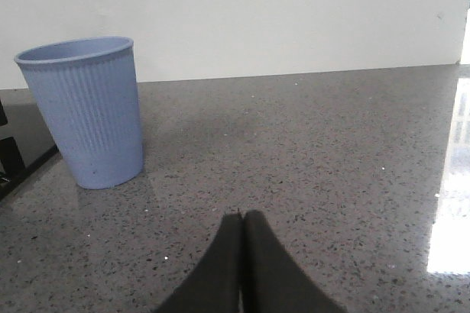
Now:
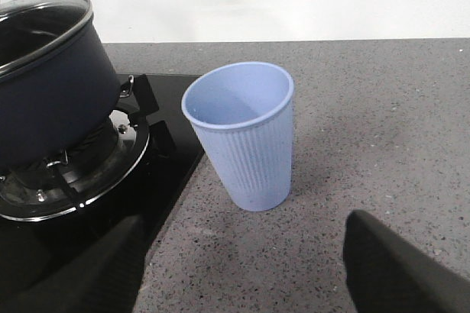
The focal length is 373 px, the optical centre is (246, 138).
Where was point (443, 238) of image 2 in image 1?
[281, 182]
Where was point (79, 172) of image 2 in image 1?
out of view
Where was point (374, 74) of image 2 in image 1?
[232, 95]
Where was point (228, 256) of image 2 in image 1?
[60, 225]
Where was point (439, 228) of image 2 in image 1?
[278, 176]
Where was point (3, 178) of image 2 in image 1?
out of view
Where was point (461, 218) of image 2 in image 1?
[297, 168]
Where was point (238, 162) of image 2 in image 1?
[73, 110]
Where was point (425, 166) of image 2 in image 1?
[269, 142]
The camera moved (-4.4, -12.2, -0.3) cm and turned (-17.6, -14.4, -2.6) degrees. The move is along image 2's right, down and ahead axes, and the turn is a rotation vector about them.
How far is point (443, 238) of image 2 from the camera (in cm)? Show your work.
In image 1: (281, 182)
Lens distortion: small
With the camera's turn undone = (281, 182) rotated by (17.6, 14.4, 2.6) degrees = (382, 69)
Shift in y = 69 − 238 = -169 px
Pixels from centre = 69 − 138 = -69 px
Depth = (focal length × move down − pixels from centre × move ahead) / shift = (373 × (-12.2) − (-69) × (-0.3)) / (-169) = (-4550.6 − 20.7) / (-169) = -4571.3 / (-169) = 27.0 cm
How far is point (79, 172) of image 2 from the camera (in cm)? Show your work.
In image 1: out of view, so can't triangulate
Estimated depth ≈ 36.4 cm
